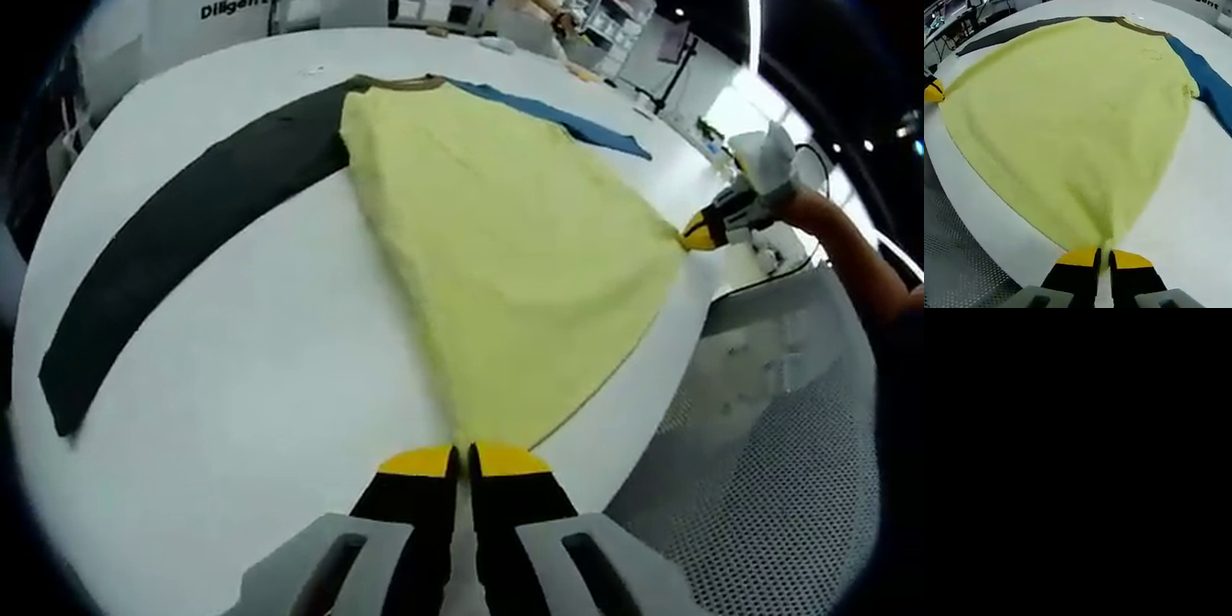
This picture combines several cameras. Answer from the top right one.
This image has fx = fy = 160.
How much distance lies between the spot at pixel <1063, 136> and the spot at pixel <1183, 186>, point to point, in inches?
4.7 inches

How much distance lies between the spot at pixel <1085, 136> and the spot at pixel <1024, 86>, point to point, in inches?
4.5 inches

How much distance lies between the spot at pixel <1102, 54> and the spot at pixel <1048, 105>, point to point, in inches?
4.8 inches

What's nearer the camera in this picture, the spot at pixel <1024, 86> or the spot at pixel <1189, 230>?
the spot at pixel <1189, 230>

